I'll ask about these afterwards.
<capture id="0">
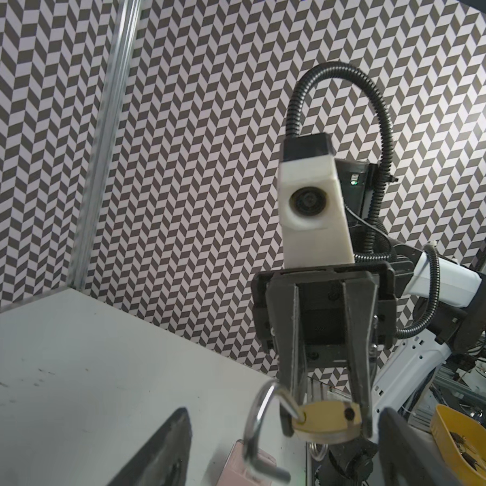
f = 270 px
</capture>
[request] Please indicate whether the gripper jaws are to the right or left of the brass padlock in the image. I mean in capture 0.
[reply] left
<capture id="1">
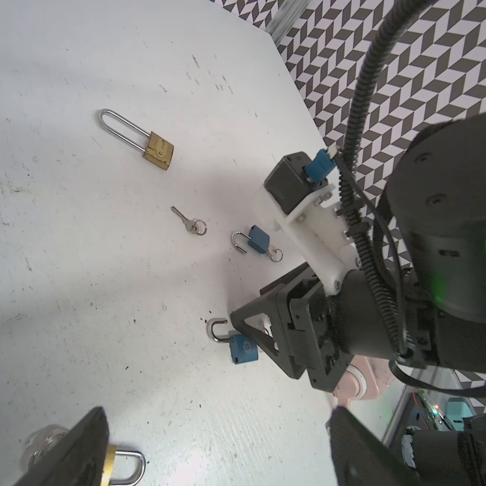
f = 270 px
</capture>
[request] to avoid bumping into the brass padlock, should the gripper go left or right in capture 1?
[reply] right
